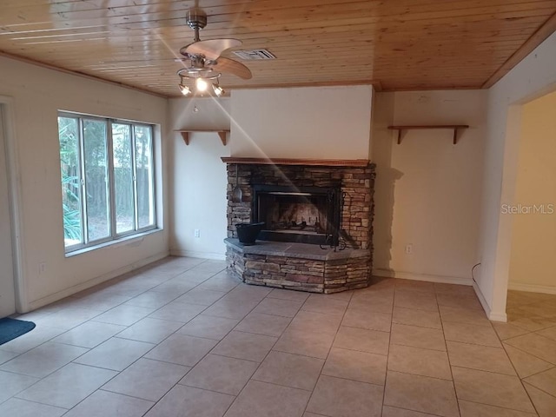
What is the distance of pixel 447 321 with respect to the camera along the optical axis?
3.62 m

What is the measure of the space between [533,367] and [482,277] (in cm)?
141

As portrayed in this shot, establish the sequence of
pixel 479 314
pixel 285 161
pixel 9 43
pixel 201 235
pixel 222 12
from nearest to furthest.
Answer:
pixel 222 12, pixel 9 43, pixel 479 314, pixel 285 161, pixel 201 235

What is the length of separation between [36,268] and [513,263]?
16.6ft

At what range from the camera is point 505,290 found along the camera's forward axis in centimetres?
361

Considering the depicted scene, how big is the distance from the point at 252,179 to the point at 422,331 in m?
2.53

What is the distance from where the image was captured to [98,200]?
464cm

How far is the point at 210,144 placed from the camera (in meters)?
5.45

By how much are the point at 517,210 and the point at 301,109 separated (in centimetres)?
271

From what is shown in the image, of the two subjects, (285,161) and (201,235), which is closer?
(285,161)

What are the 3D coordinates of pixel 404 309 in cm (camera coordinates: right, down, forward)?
(125, 100, 390)

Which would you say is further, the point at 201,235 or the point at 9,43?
the point at 201,235

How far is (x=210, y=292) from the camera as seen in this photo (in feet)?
14.1

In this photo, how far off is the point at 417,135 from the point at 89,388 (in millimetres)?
4089

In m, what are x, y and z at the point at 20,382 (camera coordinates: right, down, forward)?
(-1.66, 1.12, 2.54)

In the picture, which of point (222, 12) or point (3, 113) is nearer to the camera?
point (222, 12)

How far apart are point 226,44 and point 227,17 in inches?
11.6

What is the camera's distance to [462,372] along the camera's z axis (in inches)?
109

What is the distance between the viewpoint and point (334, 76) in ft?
13.2

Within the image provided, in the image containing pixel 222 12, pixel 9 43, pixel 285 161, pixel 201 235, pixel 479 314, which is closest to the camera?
pixel 222 12

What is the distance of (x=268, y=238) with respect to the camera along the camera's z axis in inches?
191

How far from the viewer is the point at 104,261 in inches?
181

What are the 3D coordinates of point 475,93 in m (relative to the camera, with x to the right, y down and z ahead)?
(2.23, -1.30, 4.45)
